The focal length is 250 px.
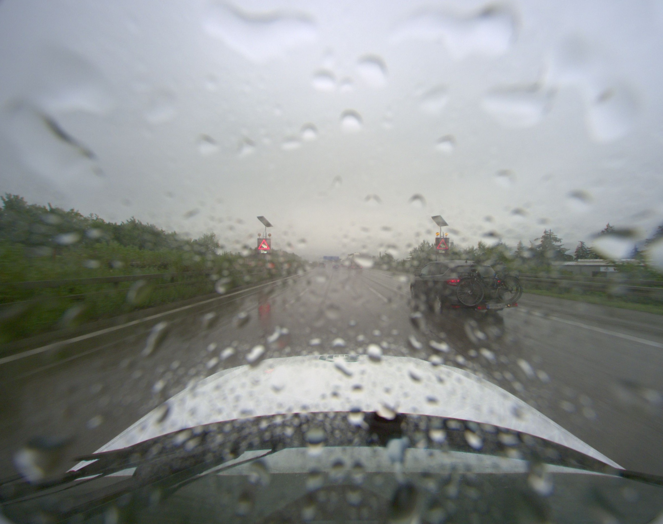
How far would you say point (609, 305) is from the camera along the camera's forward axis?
328 inches

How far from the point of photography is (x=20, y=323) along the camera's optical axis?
5039mm

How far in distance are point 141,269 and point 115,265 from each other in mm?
819

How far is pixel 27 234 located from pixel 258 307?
70.3ft

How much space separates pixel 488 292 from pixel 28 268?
411 inches

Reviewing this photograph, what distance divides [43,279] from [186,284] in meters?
4.56

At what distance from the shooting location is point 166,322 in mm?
9422

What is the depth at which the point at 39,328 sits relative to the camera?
538cm

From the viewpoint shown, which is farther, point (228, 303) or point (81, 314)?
point (228, 303)

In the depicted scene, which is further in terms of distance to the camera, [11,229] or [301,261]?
[301,261]

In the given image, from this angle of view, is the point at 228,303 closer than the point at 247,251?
Yes

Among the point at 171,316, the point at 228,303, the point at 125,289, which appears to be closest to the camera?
the point at 125,289

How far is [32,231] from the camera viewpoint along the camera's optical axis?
23002mm

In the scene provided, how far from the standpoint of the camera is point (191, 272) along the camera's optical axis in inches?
463

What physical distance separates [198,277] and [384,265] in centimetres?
4204

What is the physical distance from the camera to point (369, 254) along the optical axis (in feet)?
260

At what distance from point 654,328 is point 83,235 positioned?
43434 mm

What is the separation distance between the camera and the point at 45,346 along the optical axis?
17.4 ft

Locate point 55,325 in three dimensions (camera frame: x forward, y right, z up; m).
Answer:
(5.72, -6.47, -1.47)

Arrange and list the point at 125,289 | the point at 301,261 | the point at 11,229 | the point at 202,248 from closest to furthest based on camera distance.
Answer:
the point at 125,289 < the point at 11,229 < the point at 301,261 < the point at 202,248

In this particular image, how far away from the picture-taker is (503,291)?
19.4ft

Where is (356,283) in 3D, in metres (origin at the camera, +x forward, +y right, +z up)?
(52.80, 4.41, -4.72)

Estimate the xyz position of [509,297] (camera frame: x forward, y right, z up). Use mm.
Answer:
(5546, 3881, -824)
